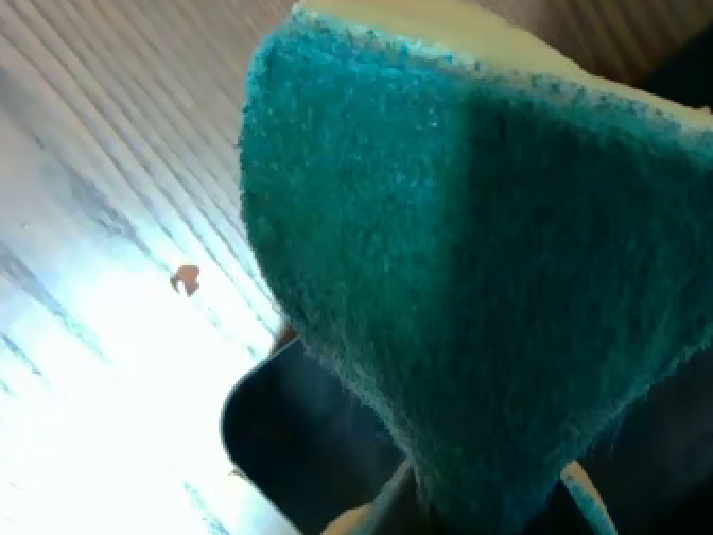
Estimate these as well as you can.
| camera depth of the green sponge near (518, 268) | 70 mm |
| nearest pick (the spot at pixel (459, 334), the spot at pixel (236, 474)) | the spot at pixel (459, 334) |
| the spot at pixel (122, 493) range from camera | 316 mm |
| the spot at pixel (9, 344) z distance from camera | 305 mm |
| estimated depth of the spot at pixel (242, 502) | 316 mm |
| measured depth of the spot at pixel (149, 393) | 308 mm |
